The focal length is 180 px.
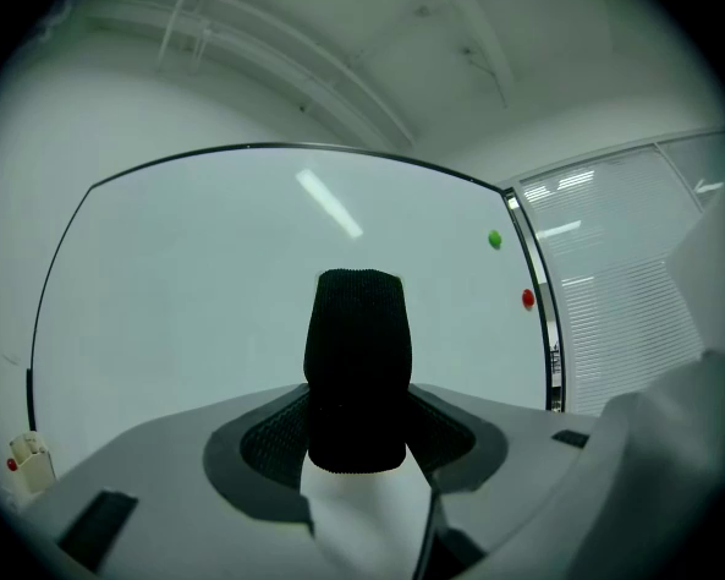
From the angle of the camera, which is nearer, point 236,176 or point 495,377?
point 495,377

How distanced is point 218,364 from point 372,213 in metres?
0.271

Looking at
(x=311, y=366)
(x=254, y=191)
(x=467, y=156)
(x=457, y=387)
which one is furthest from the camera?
(x=467, y=156)

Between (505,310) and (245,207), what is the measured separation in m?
0.415

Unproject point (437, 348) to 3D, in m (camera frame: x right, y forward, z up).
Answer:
(0.089, 0.206, -0.069)

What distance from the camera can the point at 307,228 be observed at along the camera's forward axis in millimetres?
229

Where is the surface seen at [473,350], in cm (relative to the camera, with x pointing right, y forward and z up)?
(14.5, 21.3, -7.8)

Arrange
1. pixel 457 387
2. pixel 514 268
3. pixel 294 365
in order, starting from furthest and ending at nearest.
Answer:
pixel 514 268
pixel 457 387
pixel 294 365

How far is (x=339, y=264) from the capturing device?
0.717 ft

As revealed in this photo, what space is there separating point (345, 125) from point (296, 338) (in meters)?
2.411

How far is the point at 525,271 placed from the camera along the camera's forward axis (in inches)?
11.21

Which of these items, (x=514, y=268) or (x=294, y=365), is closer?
(x=294, y=365)

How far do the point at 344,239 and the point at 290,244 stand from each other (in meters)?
0.068

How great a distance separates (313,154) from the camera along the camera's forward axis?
0.285 meters

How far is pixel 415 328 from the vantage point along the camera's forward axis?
0.209 meters

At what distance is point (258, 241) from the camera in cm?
21.0

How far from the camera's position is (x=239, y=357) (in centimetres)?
16.3

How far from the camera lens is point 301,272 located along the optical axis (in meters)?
0.207

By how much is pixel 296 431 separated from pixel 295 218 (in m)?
0.237

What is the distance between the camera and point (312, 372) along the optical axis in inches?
3.25

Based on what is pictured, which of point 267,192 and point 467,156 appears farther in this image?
point 467,156

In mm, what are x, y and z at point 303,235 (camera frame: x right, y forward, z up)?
(-74, 224, 70)

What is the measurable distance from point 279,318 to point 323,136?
2237 millimetres
